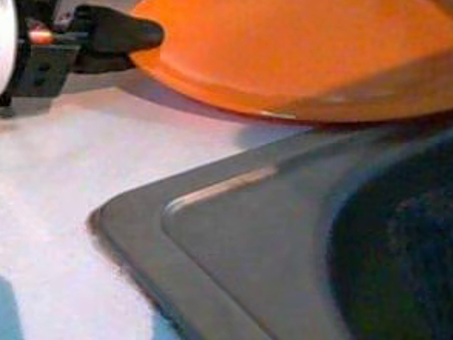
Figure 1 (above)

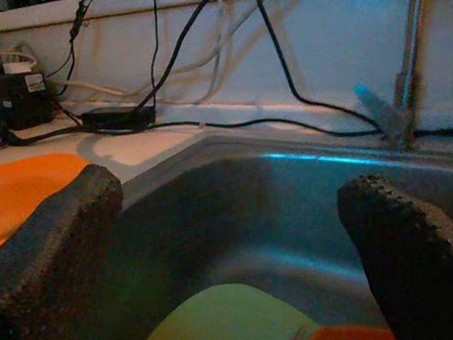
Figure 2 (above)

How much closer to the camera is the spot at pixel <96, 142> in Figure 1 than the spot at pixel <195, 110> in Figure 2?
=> 25.8 cm
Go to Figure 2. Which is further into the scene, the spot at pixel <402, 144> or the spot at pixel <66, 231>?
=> the spot at pixel <402, 144>
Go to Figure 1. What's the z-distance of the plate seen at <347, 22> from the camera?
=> ~39.6 cm
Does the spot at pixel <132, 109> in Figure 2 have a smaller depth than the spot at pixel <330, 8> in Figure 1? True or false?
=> false
